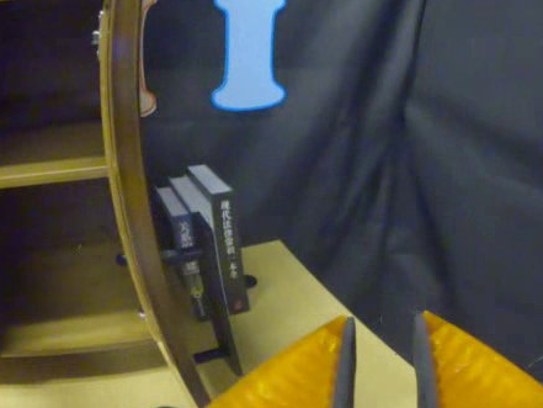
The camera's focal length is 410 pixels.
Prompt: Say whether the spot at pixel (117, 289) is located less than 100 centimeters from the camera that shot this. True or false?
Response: true

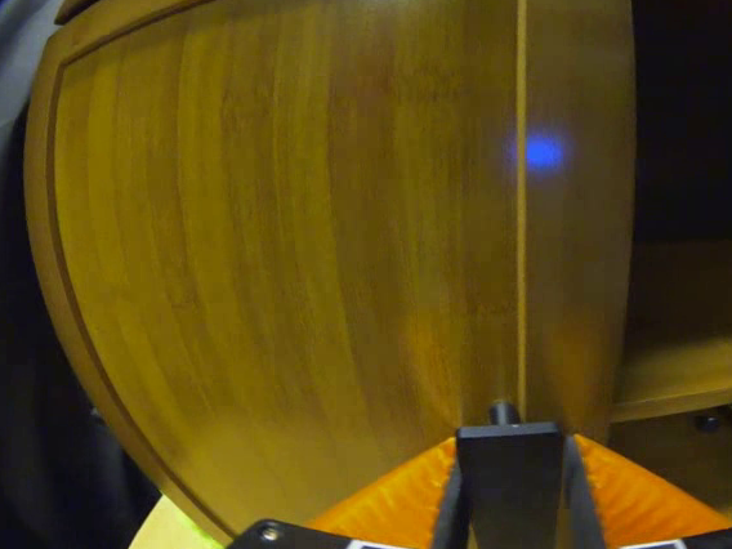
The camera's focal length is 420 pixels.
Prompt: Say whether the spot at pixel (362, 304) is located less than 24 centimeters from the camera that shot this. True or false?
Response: true

